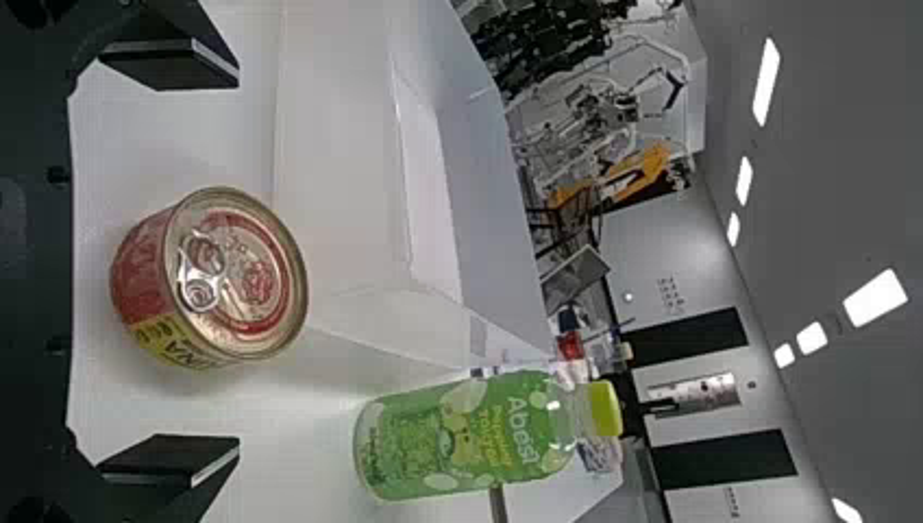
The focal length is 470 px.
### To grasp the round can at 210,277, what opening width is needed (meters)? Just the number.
0.080

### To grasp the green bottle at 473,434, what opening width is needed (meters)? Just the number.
0.058

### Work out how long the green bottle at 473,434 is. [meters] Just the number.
0.154

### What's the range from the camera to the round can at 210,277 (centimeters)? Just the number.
19.0

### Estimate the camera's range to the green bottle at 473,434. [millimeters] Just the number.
259

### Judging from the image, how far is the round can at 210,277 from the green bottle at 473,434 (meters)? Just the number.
0.155

